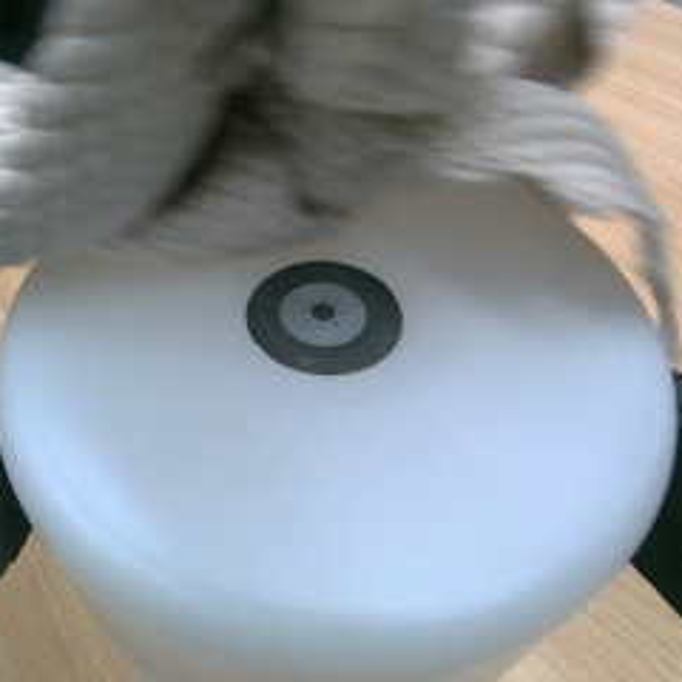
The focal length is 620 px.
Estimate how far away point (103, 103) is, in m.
0.064
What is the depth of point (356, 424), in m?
0.063
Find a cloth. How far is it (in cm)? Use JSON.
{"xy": [188, 115], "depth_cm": 7.1}
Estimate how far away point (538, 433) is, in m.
0.063
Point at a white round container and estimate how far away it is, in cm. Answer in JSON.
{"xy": [353, 524], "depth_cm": 5.7}
